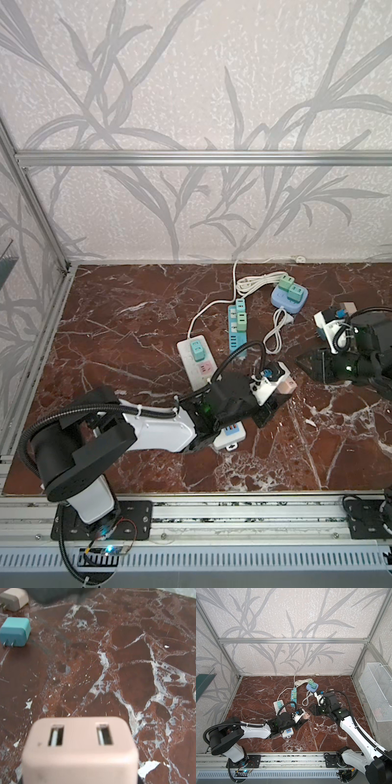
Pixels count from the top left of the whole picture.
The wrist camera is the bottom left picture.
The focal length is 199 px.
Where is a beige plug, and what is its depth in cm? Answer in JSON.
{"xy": [13, 599], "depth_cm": 39.2}
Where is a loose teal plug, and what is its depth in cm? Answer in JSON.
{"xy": [15, 633], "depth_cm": 31.9}
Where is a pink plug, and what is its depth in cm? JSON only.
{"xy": [79, 775], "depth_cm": 6.6}
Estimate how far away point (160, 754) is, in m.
0.22
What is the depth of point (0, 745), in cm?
22.4
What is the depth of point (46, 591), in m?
0.05
